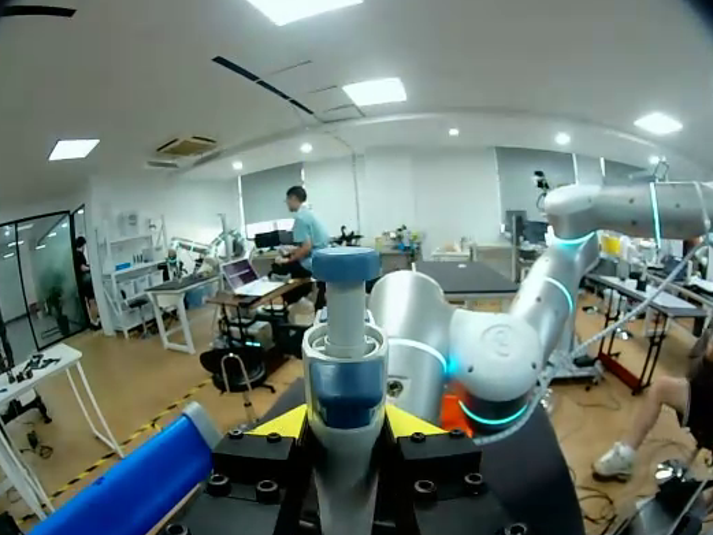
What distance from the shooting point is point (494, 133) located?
378.6 cm

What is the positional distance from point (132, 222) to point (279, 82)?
10.342 feet

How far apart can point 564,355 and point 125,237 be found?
220.05 inches

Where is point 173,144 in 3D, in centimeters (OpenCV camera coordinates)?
(-241.2, -173.8, 309.1)

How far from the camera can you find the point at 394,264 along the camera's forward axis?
3.886 metres

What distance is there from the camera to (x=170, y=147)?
315.3cm

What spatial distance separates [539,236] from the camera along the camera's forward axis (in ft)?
14.654

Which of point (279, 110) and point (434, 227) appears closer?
point (279, 110)

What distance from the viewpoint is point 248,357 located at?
1247 mm

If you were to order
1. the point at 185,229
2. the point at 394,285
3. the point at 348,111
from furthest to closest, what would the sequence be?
the point at 185,229, the point at 348,111, the point at 394,285

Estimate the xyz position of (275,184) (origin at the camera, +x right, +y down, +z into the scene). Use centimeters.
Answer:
(-167.3, -179.0, 580.2)

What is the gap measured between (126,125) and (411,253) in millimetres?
3919

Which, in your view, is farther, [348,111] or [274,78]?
[348,111]

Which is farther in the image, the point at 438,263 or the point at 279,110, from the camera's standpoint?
the point at 279,110

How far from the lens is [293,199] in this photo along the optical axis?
9.042ft

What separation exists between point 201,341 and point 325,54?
10.816 ft

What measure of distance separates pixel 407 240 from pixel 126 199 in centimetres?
454.3

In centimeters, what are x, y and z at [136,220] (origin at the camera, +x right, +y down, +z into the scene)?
(-341.6, -83.7, 356.2)

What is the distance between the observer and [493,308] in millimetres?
3616

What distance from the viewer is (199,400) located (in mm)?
1875

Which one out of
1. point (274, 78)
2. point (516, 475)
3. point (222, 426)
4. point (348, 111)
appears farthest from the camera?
point (348, 111)

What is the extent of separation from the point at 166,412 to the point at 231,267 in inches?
50.55

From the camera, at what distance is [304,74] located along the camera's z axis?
87.28 inches
